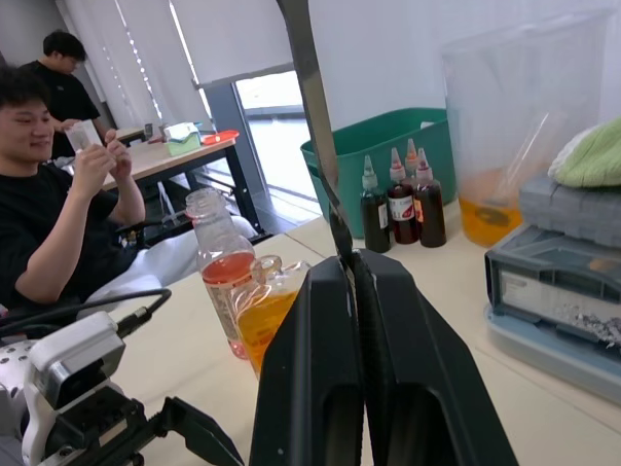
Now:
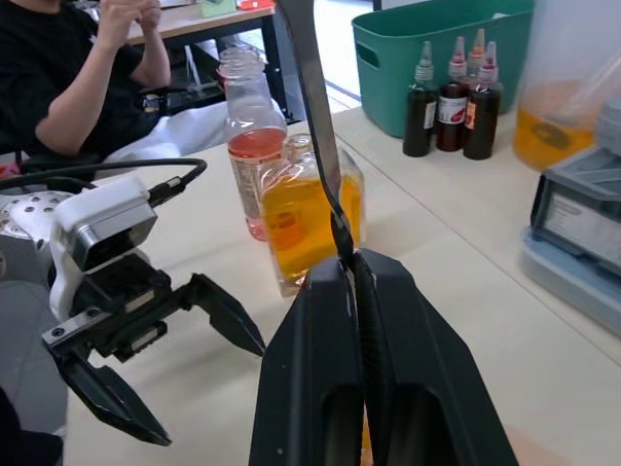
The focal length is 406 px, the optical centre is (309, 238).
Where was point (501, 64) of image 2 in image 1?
[432, 165]
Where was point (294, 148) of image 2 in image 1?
[262, 270]
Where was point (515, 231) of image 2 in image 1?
[479, 310]
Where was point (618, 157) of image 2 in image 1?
[545, 231]
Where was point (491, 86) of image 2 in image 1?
[430, 184]
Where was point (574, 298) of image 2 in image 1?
[545, 365]
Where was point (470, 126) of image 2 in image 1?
[420, 219]
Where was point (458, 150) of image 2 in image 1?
[416, 241]
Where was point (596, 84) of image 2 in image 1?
[514, 170]
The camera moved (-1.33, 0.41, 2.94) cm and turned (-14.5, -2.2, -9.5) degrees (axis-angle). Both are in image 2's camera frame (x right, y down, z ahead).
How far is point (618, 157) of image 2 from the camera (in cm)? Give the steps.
Same point in image 1: (545, 231)
Lens distortion: small
With the camera's turn undone = (545, 231) rotated by (14.5, 2.2, 9.5) degrees = (579, 168)
Parallax in x = 579 - 618 = -39 px
Pixels from centre = 579 - 309 = 270 px
Depth = (focal length * move right - pixels from centre * move ahead) / parallax = (406 * (-1.33) - 270 * 2.94) / (-39) = (-539.98 - 793.8) / (-39) = -1333.78 / (-39) = 34.2 cm
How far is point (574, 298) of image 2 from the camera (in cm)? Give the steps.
Same point in image 1: (545, 365)
Lens distortion: small
With the camera's turn undone = (545, 365) rotated by (14.5, 2.2, 9.5) degrees = (537, 297)
Parallax in x = 537 - 574 = -37 px
Pixels from centre = 537 - 309 = 228 px
Depth = (focal length * move right - pixels from centre * move ahead) / parallax = (406 * (-1.33) - 228 * 2.94) / (-37) = (-539.98 - 670.32) / (-37) = -1210.3 / (-37) = 32.7 cm
